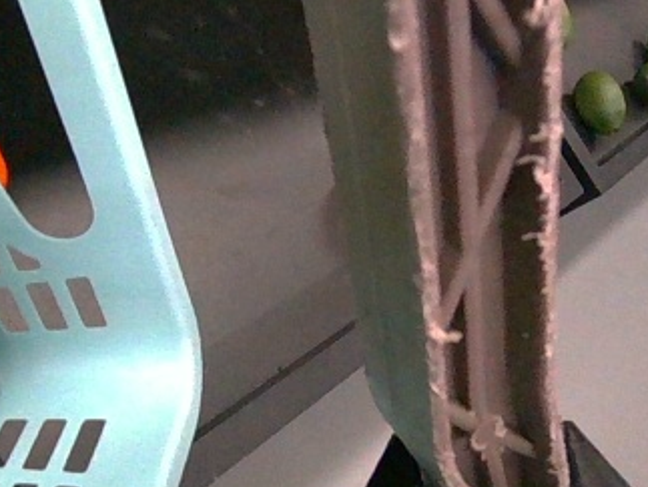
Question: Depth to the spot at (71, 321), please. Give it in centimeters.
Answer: 28.0 centimeters

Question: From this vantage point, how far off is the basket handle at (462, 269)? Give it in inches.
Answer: 2.6 inches

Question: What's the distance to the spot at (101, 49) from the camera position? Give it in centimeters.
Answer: 23.1 centimeters

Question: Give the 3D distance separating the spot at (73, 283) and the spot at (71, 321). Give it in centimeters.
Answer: 1.3 centimeters

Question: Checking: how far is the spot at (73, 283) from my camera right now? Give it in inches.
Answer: 11.0 inches

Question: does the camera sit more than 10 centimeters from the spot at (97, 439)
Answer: yes

